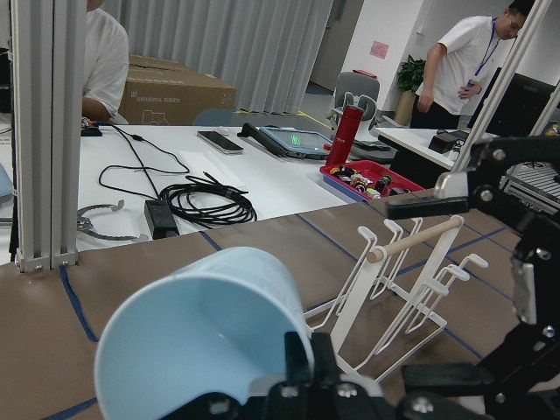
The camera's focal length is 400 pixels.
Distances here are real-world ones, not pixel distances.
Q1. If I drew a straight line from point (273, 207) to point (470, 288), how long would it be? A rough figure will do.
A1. It comes to 0.49 meters.

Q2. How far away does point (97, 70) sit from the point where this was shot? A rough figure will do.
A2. Close to 1.44 meters.

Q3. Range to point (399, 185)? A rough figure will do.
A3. Its depth is about 1.36 meters.

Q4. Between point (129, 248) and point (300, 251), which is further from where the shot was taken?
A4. Point (300, 251) lies farther out.

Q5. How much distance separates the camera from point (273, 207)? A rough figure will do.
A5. Maybe 1.03 meters.

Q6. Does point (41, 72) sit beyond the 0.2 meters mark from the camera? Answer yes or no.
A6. Yes

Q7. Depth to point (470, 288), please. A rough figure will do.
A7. Depth: 0.80 meters.

